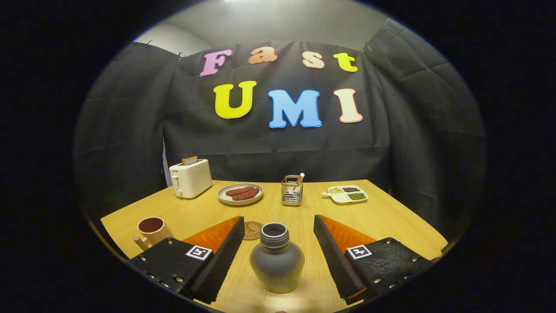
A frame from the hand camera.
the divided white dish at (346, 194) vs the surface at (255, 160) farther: the surface at (255, 160)
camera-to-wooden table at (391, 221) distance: 0.280 m
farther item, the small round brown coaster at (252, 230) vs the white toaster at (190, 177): the white toaster
